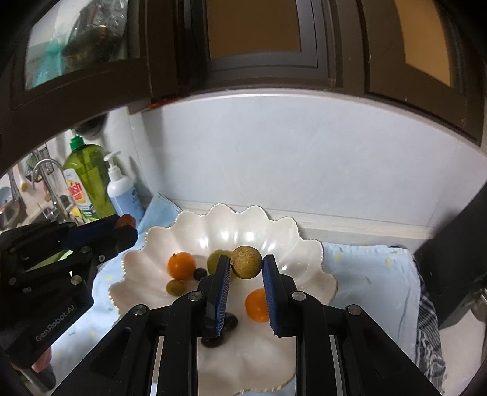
<question>If the round brownish-green fruit at pixel column 246, row 257 and the green dish soap bottle at pixel column 90, row 191 swapped places, would the round brownish-green fruit at pixel column 246, row 257 end up farther from the camera than it is now?</question>
<answer>Yes</answer>
<question>When swapping the round brownish-green fruit at pixel column 246, row 257 and the green dish soap bottle at pixel column 90, row 191, which object travels toward the right of the frame: the round brownish-green fruit at pixel column 246, row 257 or the green dish soap bottle at pixel column 90, row 191?</question>
<answer>The green dish soap bottle</answer>
<question>Seen through the front of a slide of this image, which side holds the green dish soap bottle at pixel column 90, row 191, right or left?</question>
<answer>Left</answer>
<question>Which is safer from a crop that removes the bottom part of the photo, the round brownish-green fruit at pixel column 246, row 257 or the green dish soap bottle at pixel column 90, row 191?</question>
<answer>The green dish soap bottle</answer>
